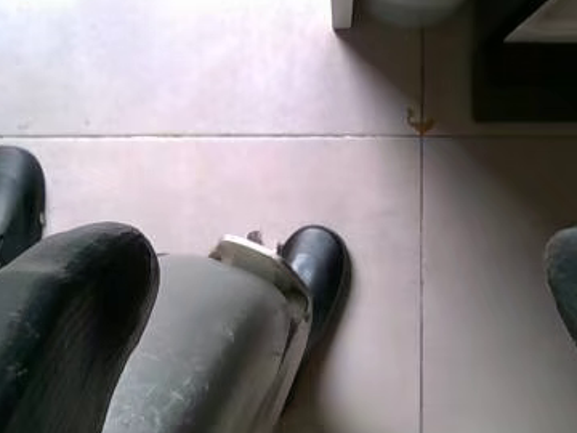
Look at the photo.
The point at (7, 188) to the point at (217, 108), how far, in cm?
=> About 22 centimetres.
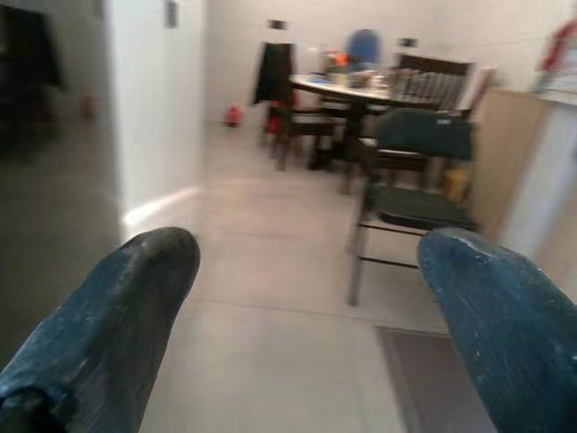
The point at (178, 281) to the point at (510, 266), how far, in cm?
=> About 8 centimetres.
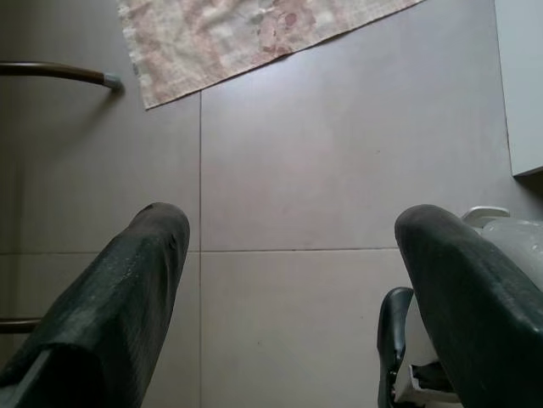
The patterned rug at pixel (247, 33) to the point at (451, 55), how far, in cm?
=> About 34 centimetres.
